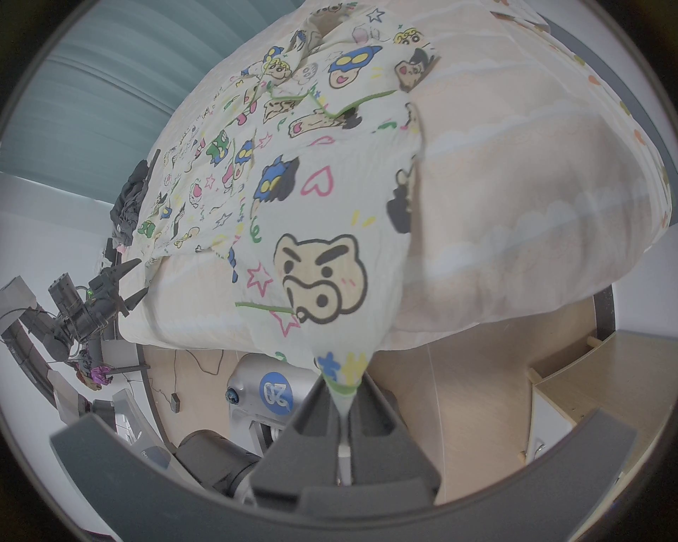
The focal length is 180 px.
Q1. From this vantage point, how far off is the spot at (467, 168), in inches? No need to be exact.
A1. 3 in.

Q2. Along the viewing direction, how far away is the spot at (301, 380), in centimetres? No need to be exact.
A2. 33 cm.

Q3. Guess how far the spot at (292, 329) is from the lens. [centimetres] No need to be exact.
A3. 11 cm.

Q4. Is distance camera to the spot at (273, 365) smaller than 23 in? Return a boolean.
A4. True

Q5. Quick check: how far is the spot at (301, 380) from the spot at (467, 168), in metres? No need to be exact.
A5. 0.40 m.

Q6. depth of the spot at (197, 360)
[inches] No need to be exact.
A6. 34 in.

